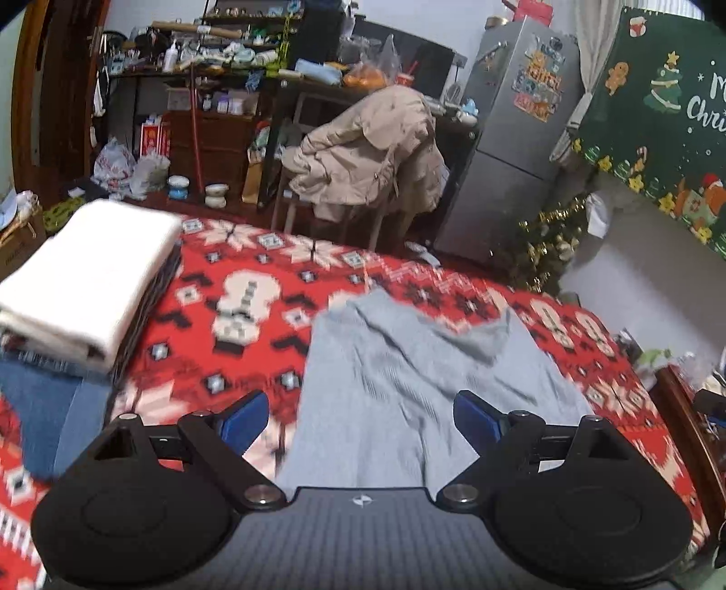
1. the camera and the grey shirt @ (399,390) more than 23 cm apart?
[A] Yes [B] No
A
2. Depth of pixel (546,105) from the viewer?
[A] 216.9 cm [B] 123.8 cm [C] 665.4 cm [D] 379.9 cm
B
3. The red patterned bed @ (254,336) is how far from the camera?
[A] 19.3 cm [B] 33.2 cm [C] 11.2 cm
B
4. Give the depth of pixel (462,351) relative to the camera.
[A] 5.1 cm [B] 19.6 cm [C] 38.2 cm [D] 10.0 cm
C
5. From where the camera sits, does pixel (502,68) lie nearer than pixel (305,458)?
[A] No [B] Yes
A
